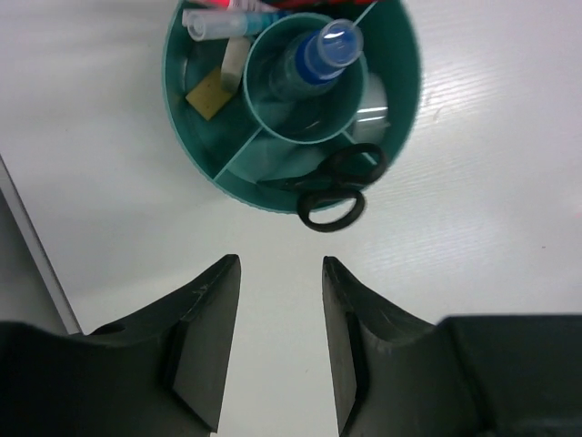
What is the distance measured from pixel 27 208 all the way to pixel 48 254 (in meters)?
0.041

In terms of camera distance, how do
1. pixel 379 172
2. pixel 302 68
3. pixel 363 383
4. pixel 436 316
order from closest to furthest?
pixel 363 383
pixel 302 68
pixel 379 172
pixel 436 316

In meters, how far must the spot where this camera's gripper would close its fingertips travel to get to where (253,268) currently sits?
0.182

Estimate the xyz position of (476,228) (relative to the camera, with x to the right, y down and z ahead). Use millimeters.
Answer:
(179, 6, 346)

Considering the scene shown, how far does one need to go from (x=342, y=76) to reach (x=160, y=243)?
20.9 centimetres

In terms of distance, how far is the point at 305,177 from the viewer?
0.230 m

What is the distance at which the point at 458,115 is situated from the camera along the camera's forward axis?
0.313 m

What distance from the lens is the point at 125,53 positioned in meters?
0.265

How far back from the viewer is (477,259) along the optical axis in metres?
0.356

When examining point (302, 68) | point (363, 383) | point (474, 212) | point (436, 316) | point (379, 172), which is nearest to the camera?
point (363, 383)

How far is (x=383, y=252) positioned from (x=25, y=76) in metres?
0.325

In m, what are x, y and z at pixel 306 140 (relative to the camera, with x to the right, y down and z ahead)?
(0.007, -0.044, 0.189)

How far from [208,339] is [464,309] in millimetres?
346

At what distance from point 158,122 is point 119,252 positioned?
11.7 cm

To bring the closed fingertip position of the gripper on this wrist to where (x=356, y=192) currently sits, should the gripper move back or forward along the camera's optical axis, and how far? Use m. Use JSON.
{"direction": "forward", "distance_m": 0.043}

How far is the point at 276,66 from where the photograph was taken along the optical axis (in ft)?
0.659

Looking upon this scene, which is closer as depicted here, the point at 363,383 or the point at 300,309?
the point at 363,383

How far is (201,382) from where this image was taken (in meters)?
0.089

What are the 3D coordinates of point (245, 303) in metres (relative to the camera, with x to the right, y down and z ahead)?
(-0.046, 0.076, 0.336)

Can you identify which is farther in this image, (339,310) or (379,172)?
(379,172)

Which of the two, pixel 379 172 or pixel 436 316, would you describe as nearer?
pixel 379 172

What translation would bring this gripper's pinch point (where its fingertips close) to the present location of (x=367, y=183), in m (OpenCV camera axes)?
(0.046, -0.038, 0.044)

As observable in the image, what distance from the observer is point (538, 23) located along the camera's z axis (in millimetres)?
300

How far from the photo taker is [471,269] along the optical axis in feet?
1.175

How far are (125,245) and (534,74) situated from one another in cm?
38.9

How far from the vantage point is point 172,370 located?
69 millimetres

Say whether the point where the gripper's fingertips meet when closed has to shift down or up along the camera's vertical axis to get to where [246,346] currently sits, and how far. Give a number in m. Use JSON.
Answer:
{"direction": "down", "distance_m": 0.105}
